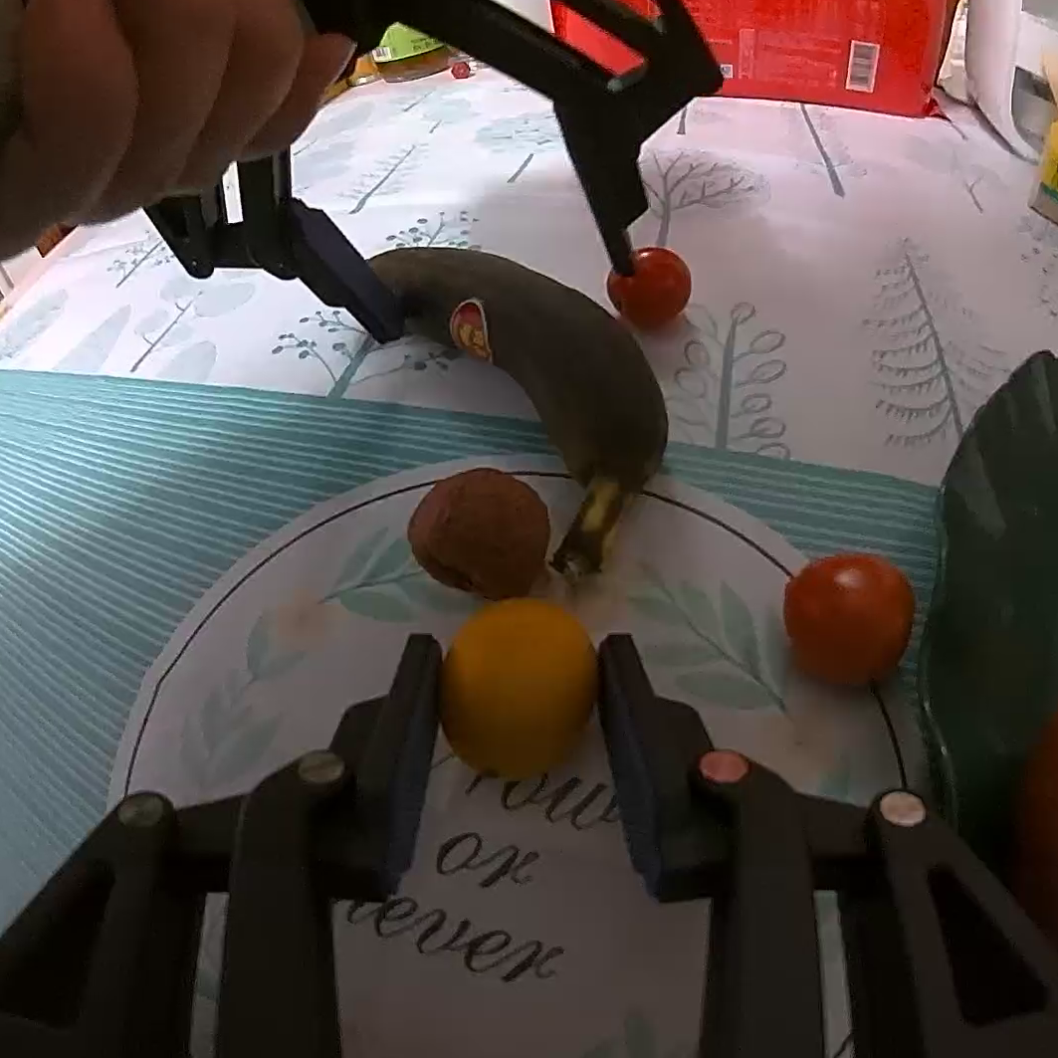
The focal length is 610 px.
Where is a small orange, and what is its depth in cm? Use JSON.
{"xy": [518, 686], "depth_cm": 10.5}
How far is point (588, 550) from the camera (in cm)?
14.0
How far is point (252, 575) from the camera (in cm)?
16.3
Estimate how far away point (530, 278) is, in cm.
17.6
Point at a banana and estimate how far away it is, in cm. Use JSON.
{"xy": [573, 357], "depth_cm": 15.7}
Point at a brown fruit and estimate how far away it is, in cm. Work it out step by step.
Location: (479, 532)
Opposite edges: (416, 509), (546, 552)
Span in the image = √((546 - 416)² + (552 - 509)²) = 137 px
Real span ≈ 3.1 cm
Depth = focal length × real span / span in the image = 610 × 3.1 / 137 = 13.8 cm
